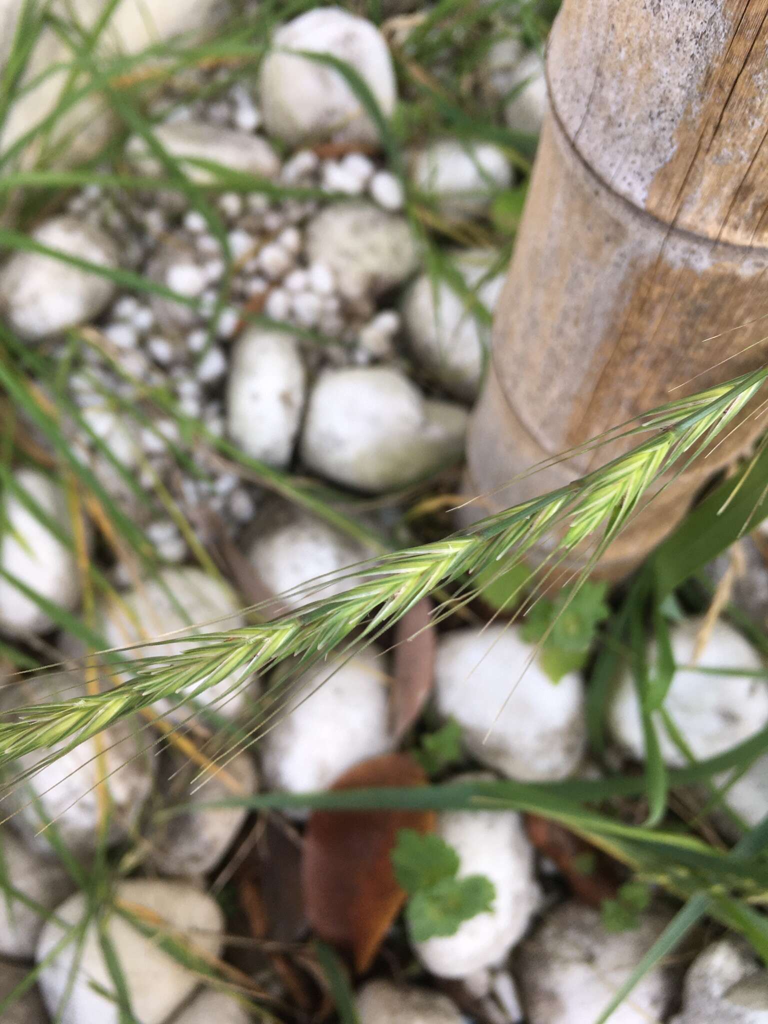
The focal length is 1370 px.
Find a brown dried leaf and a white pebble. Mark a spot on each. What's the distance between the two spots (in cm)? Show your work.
Brown dried leaf: at (358, 860), depth ≈ 40.8 cm
White pebble: at (509, 881), depth ≈ 40.7 cm
Offset in the image plane ≈ 4.5 cm
Depth offset = 40.8 - 40.7 = 0.1 cm
Straight-line distance = sqrt(offset in the image plane^2 + depth offset^2) = sqrt(4.5^2 + 0.1^2) = 4.5 cm
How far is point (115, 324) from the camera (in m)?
0.484
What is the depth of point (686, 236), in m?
0.276
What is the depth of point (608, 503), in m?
0.250
